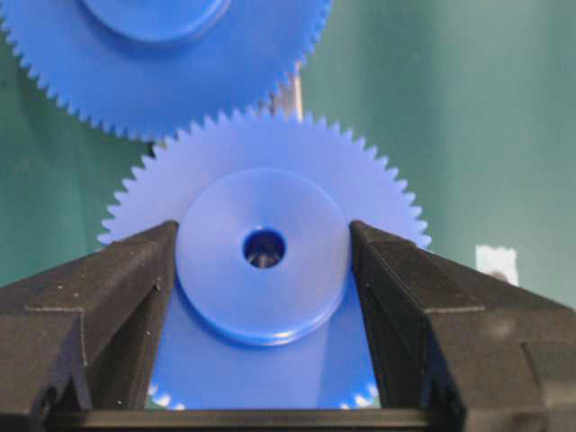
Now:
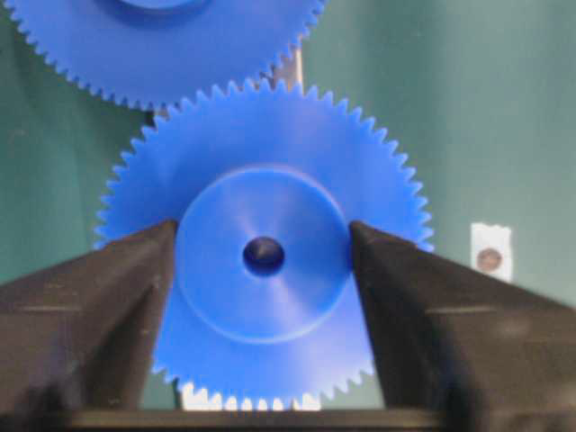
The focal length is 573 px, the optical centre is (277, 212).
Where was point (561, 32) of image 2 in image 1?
[554, 56]
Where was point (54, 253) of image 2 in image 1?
hidden
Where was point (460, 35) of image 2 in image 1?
[454, 61]
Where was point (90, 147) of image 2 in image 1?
[93, 179]
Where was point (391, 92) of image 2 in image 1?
[389, 118]
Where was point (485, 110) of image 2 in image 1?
[482, 133]
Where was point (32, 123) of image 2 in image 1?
[36, 157]
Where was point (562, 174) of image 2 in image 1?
[562, 195]
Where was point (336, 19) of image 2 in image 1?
[332, 49]
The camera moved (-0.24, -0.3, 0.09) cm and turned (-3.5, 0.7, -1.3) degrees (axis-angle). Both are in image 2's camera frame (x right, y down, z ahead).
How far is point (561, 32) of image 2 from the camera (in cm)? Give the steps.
Same point in image 1: (554, 56)
Lens distortion: small
Corrected for the turn = (554, 56) rotated by (3.5, -0.7, 1.3) degrees = (554, 25)
Shift in x = 554 - 561 = -7 px, too small to triangulate
Estimated depth ≈ 22.0 cm
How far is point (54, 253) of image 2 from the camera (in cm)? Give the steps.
Same point in image 1: hidden, so can't triangulate
Estimated depth ≈ 23.4 cm
